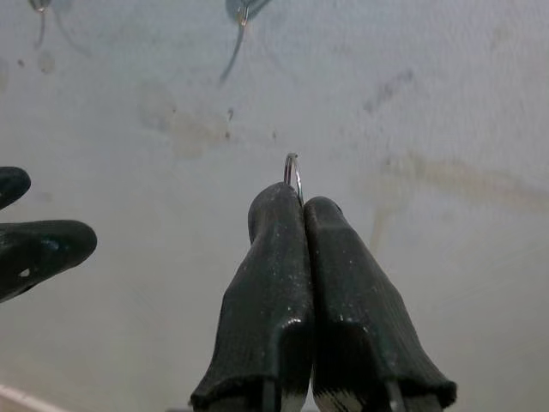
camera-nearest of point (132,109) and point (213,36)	point (213,36)
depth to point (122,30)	38.4 cm
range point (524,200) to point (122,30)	44.8 cm
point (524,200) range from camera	32.0 cm
